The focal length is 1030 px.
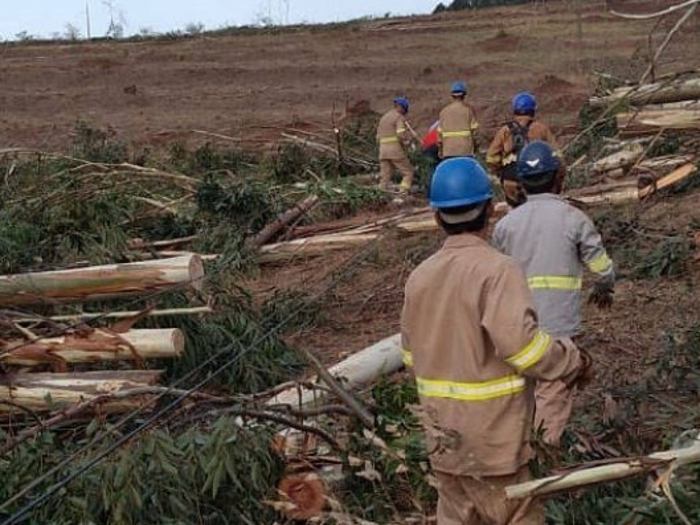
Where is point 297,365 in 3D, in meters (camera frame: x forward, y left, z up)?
(7.04, 0.36, -0.71)

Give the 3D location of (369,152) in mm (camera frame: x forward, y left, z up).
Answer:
(15416, -297, 1644)

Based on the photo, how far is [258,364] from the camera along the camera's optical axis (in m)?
6.79

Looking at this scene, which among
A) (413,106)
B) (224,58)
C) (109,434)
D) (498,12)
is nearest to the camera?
(109,434)

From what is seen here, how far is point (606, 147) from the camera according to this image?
39.9 feet

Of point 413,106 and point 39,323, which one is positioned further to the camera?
point 413,106

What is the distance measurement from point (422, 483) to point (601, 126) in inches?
381

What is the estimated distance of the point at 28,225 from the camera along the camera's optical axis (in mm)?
8308

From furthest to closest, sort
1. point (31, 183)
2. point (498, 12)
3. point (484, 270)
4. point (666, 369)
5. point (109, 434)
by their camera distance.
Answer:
point (498, 12) → point (31, 183) → point (666, 369) → point (109, 434) → point (484, 270)

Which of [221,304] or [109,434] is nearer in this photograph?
[109,434]

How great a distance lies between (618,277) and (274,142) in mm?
9415

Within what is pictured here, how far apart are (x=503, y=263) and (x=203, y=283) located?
385 cm

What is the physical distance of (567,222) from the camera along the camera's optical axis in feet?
14.4

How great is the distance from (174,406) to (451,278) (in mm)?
2048

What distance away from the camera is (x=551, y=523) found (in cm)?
414

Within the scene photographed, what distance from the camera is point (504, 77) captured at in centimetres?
2490

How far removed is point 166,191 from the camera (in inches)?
465

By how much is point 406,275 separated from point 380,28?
2633 cm

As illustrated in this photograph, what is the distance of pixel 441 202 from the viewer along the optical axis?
3408 millimetres

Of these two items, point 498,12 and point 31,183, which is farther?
point 498,12

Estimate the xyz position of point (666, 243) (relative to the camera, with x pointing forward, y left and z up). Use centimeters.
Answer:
(848, -260, 15)

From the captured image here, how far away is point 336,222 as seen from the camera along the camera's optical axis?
36.3 feet

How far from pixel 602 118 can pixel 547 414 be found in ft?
29.1
